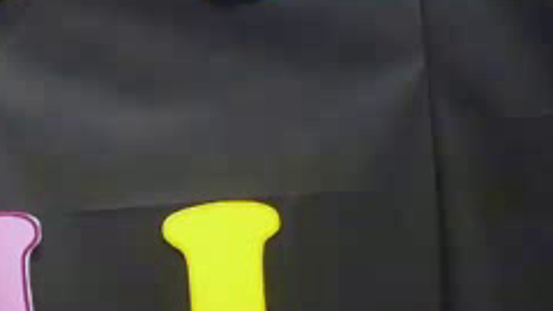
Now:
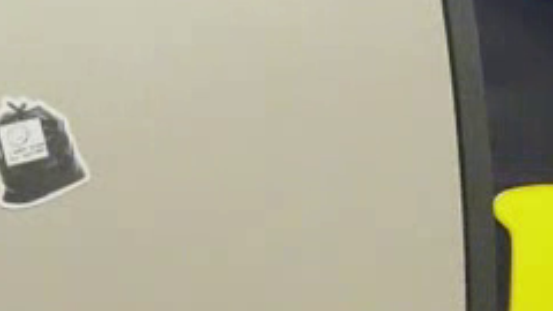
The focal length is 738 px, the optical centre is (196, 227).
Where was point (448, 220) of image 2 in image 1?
out of view
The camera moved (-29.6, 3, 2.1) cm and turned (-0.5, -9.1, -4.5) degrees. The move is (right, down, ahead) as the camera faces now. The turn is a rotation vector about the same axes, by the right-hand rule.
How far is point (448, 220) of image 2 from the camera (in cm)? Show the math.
In image 1: out of view, so can't triangulate
Depth by eye ≈ 37.8 cm
